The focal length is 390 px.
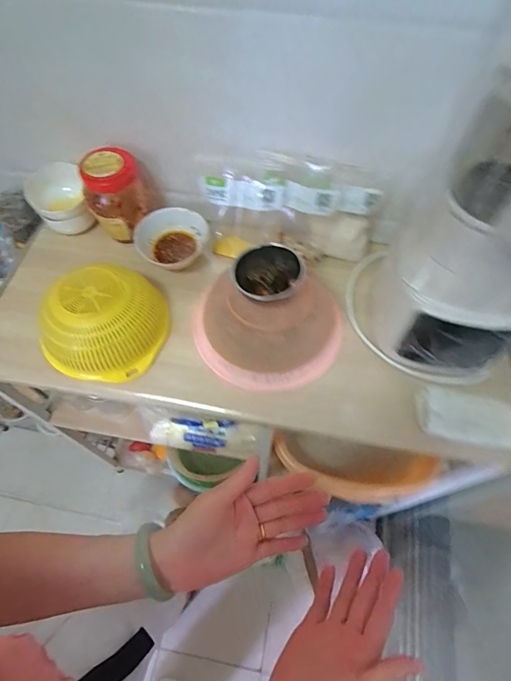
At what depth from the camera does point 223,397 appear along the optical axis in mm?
615

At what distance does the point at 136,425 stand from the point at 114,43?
2.280ft

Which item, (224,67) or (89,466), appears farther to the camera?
(89,466)

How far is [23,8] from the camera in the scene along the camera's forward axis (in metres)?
0.579

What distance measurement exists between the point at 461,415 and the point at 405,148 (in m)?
0.431

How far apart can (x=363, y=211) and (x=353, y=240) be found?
0.065 m

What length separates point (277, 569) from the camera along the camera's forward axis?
1171mm

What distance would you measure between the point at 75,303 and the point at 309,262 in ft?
1.313

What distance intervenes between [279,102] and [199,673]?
4.479ft

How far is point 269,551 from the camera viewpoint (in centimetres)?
39.3

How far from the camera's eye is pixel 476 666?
976mm

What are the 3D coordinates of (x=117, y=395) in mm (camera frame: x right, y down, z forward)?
(-221, 88, 625)

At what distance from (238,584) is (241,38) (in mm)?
1314

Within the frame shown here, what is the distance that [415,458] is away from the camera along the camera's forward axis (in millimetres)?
787

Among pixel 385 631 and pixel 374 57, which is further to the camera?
pixel 374 57

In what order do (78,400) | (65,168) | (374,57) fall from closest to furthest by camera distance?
(374,57) → (65,168) → (78,400)

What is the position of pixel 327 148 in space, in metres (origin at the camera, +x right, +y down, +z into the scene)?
(0.124, -0.334, 0.694)

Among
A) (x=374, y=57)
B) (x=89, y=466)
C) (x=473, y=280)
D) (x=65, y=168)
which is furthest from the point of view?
(x=89, y=466)

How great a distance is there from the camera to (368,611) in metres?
0.362

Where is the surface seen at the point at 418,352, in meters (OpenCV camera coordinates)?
(0.242, 0.018, 0.586)

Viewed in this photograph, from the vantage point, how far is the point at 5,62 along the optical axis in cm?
64.0

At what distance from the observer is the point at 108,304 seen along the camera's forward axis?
0.591m

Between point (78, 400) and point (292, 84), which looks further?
point (78, 400)
